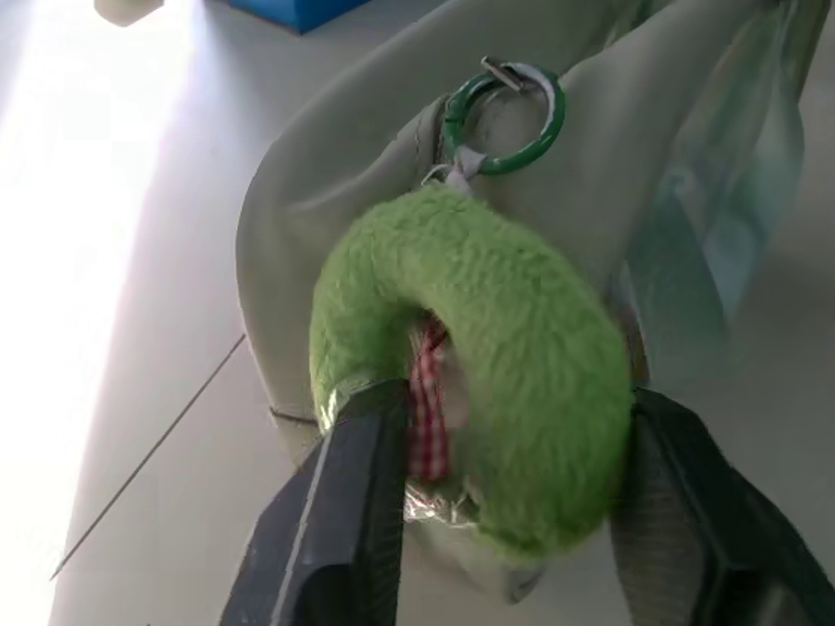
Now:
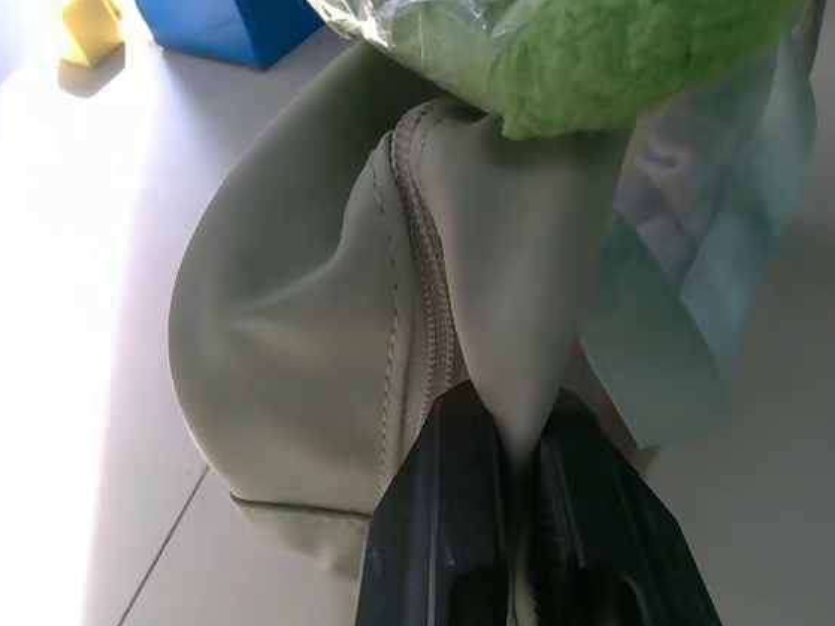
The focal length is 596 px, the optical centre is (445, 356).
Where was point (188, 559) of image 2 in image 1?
[180, 455]
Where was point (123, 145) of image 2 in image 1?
[155, 77]
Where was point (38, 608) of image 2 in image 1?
[29, 479]
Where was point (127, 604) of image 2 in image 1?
[117, 486]
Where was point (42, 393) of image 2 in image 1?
[52, 290]
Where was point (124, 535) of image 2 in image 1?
[121, 426]
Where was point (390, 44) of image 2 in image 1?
moved
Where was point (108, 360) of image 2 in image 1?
[121, 270]
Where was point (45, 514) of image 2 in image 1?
[45, 398]
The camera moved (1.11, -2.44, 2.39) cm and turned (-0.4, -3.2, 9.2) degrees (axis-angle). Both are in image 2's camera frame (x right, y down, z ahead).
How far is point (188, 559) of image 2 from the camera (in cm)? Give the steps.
Match in image 1: (180, 455)
Lens distortion: small
Without the rotation = (180, 455) rotated by (0.4, 3.2, -9.2) degrees = (237, 486)
Shift in y = 486 − 559 = -73 px
Pixels from centre = 486 − 356 = 130 px
Depth = (focal length × move down − pixels from centre × move ahead) / shift = (596 × (-2.44) − 130 × 2.39) / (-73) = (-1454.24 − 310.7) / (-73) = -1764.94 / (-73) = 24.2 cm
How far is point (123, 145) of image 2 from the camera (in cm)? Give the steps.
Match in image 1: (155, 77)
Lens distortion: small
Without the rotation = (155, 77) rotated by (0.4, 3.2, -9.2) degrees = (154, 126)
Shift in x = 154 − 123 = 31 px
Pixels from centre = 154 − 445 = -291 px
Depth = (focal length × move right − pixels from centre × move ahead) / shift = (596 × 1.11 − (-291) × 2.39) / 31 = (661.56 − (-695.49)) / 31 = 1357.05 / 31 = 43.8 cm
